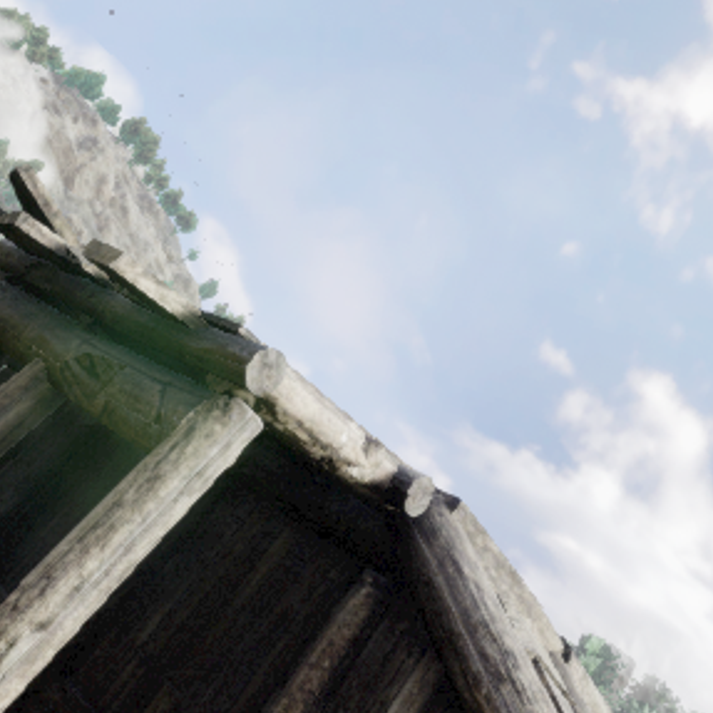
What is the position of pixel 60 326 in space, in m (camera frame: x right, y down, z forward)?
(-2.50, -0.31, 7.22)

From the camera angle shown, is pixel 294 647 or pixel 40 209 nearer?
pixel 294 647

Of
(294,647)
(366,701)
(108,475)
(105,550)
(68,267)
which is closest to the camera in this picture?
(105,550)

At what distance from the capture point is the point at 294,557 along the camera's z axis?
23.8 ft

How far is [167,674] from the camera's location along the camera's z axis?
7065 millimetres

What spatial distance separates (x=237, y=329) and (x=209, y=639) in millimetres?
3001

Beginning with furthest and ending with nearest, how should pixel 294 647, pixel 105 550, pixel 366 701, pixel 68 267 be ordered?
pixel 68 267 → pixel 294 647 → pixel 366 701 → pixel 105 550

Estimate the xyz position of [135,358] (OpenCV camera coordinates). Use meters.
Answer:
(-1.63, -0.03, 6.32)

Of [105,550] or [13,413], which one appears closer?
[105,550]

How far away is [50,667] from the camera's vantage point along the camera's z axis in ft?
25.0

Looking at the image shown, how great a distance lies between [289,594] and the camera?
276 inches

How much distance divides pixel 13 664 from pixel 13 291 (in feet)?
15.0

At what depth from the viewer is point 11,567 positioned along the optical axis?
9.10 meters

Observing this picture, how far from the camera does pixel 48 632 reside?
16.1 ft

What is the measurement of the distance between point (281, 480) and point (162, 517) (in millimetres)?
2636

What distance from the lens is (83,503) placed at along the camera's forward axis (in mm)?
9260

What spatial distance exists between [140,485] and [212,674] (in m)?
2.36

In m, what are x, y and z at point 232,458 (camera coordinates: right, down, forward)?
(-0.78, 0.63, 5.50)

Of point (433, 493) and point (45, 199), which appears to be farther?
point (45, 199)

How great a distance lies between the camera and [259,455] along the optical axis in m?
8.26

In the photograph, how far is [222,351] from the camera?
17.9 feet

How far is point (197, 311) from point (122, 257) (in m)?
0.68

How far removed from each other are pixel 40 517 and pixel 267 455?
2901mm
